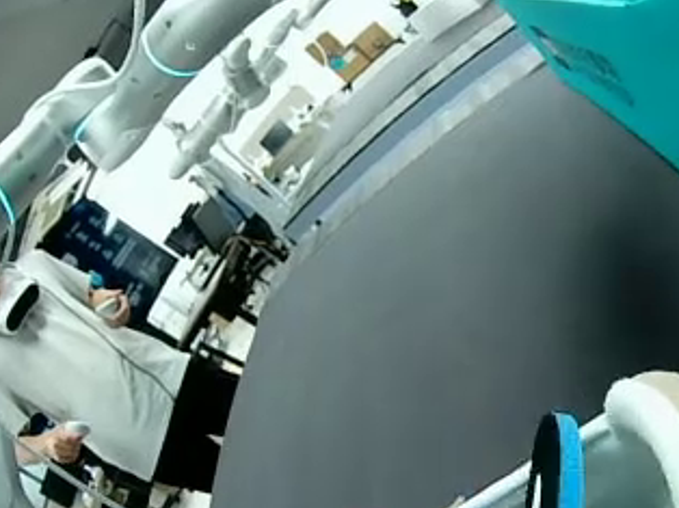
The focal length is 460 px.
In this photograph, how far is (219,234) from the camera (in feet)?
7.684

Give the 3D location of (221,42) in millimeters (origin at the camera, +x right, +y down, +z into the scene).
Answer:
(-143, -234, 454)

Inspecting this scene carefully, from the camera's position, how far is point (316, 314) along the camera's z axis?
0.619 m

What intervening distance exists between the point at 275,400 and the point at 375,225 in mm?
276

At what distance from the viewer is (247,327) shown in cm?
428.3

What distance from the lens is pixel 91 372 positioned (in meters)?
1.079

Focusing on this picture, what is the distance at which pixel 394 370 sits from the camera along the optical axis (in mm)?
373

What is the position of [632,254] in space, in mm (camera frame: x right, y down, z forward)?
(177, -7, 238)

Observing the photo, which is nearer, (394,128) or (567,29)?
(567,29)

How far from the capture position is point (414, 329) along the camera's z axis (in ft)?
1.279

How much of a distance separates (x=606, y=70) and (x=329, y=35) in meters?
4.280

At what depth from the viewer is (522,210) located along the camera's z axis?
0.372 meters

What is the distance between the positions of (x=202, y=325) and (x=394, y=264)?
1.591m

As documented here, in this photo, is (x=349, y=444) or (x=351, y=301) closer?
(x=349, y=444)

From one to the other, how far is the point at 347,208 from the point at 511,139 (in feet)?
1.323

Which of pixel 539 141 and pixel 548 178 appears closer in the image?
pixel 548 178

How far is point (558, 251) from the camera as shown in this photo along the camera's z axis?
0.298 m

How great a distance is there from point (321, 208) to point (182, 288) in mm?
4556

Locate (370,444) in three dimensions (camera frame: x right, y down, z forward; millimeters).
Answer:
(20, 148, 336)

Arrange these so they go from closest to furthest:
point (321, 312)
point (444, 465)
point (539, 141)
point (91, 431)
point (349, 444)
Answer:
point (444, 465)
point (349, 444)
point (539, 141)
point (321, 312)
point (91, 431)

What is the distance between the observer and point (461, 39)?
1.277 metres

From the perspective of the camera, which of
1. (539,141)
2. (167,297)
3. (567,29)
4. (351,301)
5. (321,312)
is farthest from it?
(167,297)

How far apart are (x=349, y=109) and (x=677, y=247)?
6.570 ft
